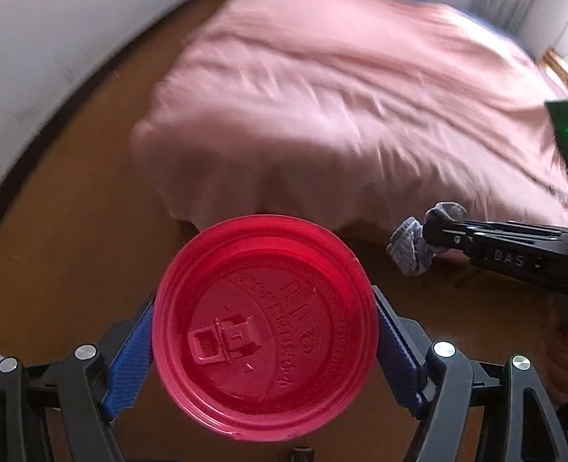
Give an estimate of the distance between the wooden floor at (68,249) and the red plastic lid at (266,326).

Straight line: 772 mm.

The wooden floor at (68,249) is how far from the camera?

Roughly 637 mm.

What's the depth of point (12,142) in this frame?

About 576 mm.

I need to know: is the red plastic lid at (266,326) nearer the camera than point (174,422) is?

yes

At what distance from the camera does point (330,105) appear?

I'd say 538 mm.

Point (29,220) or point (297,187): which one is nearer the camera?

The nearer one is point (297,187).

Which one is closer to the lens, point (229,11) or point (176,171), in this image?

Point (176,171), by the look of it.

